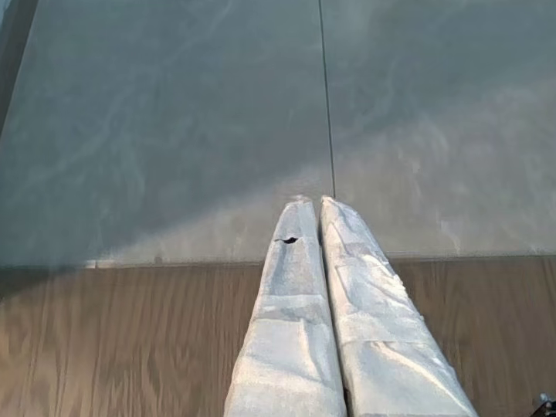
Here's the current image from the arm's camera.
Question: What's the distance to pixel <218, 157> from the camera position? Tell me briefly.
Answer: Seen from the camera, pixel <218, 157> lies at a depth of 891 mm.

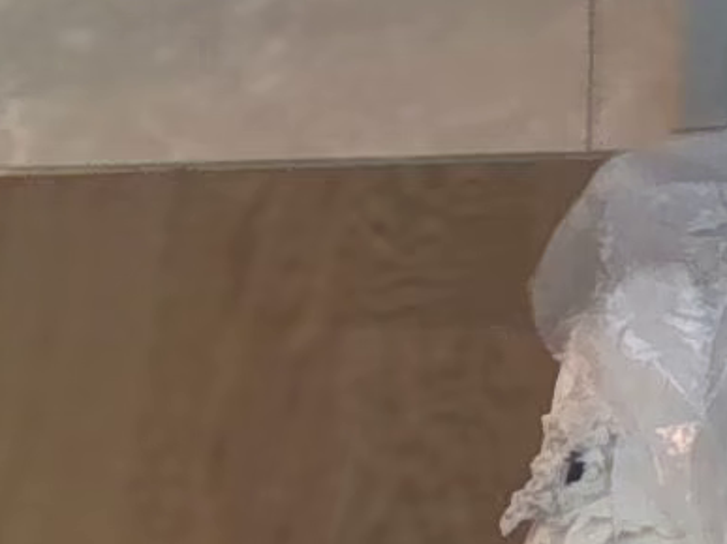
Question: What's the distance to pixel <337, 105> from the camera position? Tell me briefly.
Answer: Seen from the camera, pixel <337, 105> lies at a depth of 931 mm.

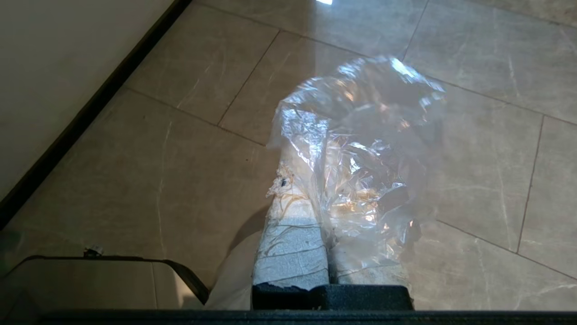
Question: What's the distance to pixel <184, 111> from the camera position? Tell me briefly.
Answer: Seen from the camera, pixel <184, 111> lies at a depth of 868 mm.

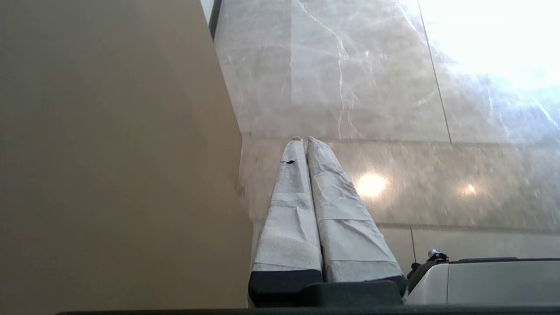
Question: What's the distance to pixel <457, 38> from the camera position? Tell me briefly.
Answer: Seen from the camera, pixel <457, 38> lies at a depth of 1008 mm.

